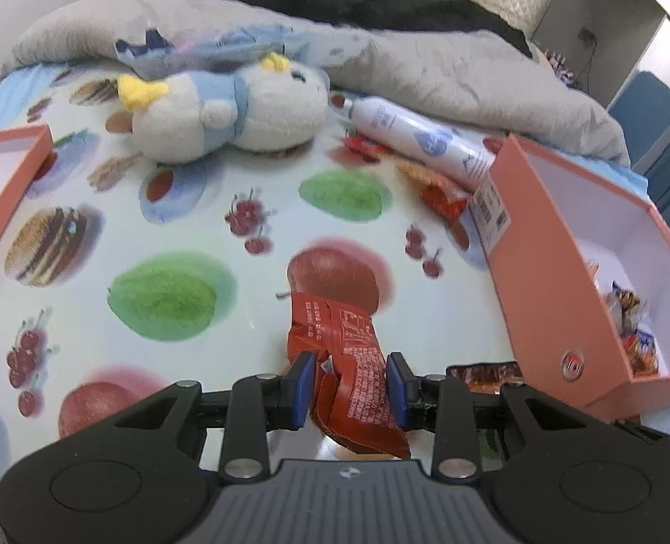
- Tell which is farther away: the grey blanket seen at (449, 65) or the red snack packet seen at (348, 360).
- The grey blanket.
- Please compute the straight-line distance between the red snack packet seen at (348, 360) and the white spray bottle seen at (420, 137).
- 37.6cm.
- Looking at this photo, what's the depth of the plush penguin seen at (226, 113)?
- 31.8cm.
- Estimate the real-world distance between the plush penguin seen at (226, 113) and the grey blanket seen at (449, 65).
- 50.2cm.
